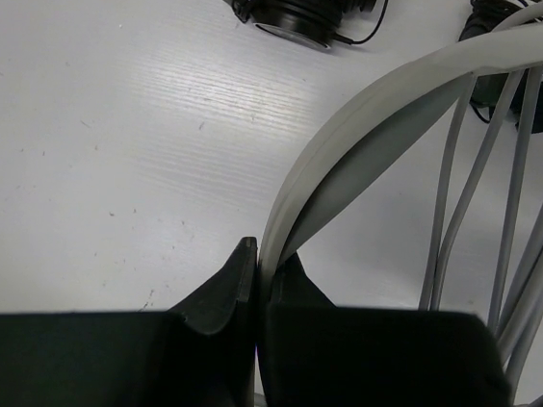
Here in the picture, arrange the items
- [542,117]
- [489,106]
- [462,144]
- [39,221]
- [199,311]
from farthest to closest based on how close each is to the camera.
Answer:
[39,221], [462,144], [489,106], [542,117], [199,311]

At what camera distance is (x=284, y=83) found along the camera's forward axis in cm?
34.4

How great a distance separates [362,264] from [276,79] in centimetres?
19.5

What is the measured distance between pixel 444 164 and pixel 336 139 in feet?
0.916

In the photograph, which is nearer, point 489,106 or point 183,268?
point 489,106

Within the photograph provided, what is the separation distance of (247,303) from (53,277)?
40.8cm

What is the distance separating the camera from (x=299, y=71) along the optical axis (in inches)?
13.40

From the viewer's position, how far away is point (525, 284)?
0.113 metres

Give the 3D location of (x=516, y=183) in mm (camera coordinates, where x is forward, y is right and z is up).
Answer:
(334, 223, 18)

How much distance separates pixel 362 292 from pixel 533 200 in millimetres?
182

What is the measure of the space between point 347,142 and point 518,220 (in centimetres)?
32.4

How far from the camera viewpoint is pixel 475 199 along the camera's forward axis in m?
0.346

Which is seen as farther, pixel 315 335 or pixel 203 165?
pixel 203 165

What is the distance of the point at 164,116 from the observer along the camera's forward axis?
36.4 centimetres

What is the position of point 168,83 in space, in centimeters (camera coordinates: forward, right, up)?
(35.7, -9.7, 11.2)

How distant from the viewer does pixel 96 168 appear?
0.384 m

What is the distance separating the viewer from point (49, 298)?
0.425m

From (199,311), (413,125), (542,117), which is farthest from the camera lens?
(542,117)

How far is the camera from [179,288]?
40.3 cm

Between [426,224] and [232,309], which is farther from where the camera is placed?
[426,224]

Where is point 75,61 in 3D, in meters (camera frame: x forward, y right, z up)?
(0.362, -0.185, 0.135)

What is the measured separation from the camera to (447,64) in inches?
3.82

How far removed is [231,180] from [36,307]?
0.894 ft
